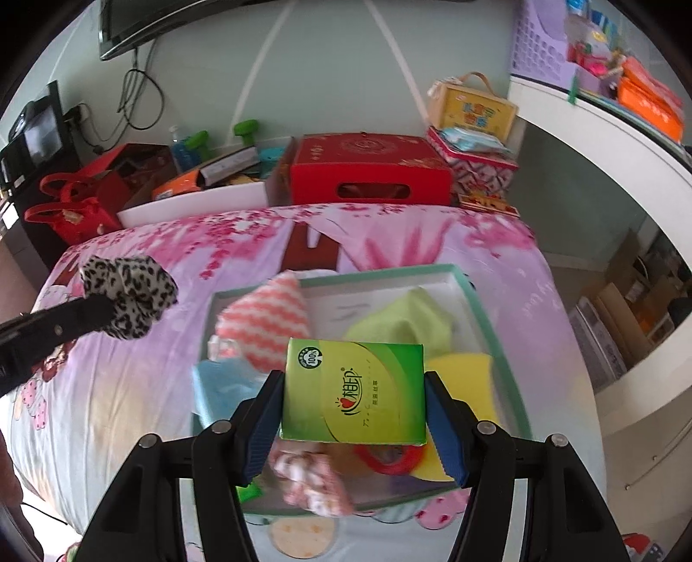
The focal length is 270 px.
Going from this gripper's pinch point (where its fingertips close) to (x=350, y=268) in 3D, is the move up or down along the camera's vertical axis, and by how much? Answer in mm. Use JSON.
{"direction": "up", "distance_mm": 83}

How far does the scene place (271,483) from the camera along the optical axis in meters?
0.178

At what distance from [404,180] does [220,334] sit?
44.7 centimetres

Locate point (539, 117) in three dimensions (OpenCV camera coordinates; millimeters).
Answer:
(424, -419, 366)

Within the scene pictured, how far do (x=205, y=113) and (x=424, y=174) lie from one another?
24.80 inches

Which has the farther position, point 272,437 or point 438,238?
point 438,238

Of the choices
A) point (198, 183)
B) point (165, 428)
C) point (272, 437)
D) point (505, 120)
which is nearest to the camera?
point (272, 437)

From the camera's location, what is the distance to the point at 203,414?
15.7 centimetres

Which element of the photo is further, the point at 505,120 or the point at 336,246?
the point at 505,120

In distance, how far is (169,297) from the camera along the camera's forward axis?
0.399 feet

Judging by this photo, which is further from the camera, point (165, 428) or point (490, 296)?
point (490, 296)

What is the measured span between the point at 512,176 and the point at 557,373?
510mm

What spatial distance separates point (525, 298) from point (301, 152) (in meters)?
0.516

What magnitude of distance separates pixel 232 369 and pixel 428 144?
2.219 ft

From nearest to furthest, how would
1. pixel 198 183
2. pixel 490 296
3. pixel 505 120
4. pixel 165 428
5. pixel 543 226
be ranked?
pixel 165 428
pixel 490 296
pixel 198 183
pixel 505 120
pixel 543 226

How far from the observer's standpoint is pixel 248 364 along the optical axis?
205 mm

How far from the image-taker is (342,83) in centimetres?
51.1

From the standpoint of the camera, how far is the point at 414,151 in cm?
53.5

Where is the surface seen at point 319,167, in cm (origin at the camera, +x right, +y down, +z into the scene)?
(-6.0, -26.7, 46.7)

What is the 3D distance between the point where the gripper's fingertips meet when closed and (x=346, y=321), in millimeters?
159

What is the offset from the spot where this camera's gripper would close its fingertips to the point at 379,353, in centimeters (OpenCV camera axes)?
(1.2, -1.5, -1.2)

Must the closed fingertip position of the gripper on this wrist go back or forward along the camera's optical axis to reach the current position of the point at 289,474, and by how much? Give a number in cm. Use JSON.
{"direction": "forward", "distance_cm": 2.7}

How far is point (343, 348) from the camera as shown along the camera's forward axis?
11.8 cm

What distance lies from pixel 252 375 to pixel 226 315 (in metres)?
0.070

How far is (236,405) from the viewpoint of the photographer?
16.7cm

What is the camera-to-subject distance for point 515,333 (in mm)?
272

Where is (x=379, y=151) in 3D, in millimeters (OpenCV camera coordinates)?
(66, -344, 520)
